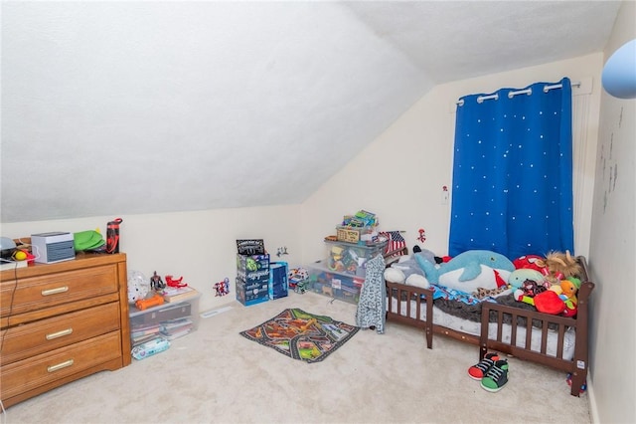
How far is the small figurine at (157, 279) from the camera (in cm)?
272.3
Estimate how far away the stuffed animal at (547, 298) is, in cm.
204.9
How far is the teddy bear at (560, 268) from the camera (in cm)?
228.9
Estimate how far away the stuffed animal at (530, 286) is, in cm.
228.7
